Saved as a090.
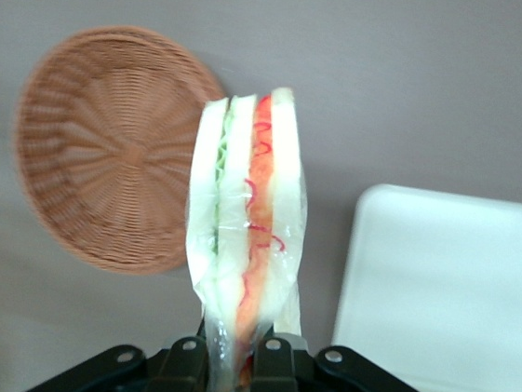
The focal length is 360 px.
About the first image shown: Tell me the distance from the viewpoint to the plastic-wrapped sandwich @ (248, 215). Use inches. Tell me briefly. Approximately 5.7 in.
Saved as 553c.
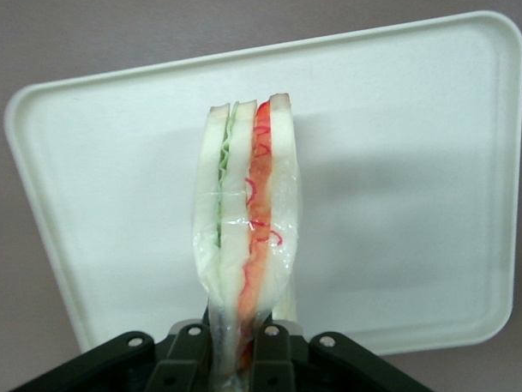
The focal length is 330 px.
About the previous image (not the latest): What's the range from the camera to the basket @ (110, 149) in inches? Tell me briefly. Depth: 18.8 in.
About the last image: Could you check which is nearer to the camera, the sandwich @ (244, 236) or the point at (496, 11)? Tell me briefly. the sandwich @ (244, 236)
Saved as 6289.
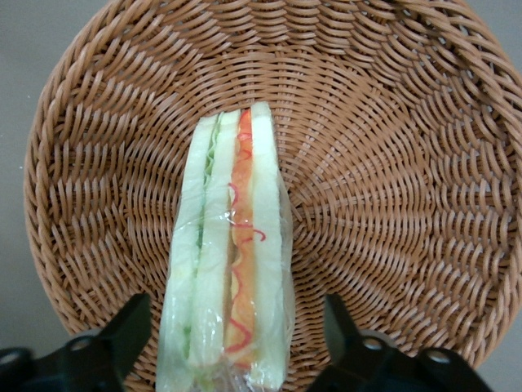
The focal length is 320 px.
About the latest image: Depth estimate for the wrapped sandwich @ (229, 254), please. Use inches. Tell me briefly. It's roughly 5.4 in from the lens.
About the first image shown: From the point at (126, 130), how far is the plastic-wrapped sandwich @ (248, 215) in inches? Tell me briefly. Looks like 14.8 in.
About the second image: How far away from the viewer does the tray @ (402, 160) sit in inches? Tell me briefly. About 10.1 in from the camera.
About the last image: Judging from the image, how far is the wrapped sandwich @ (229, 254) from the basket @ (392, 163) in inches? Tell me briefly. Just about 5.0 in.
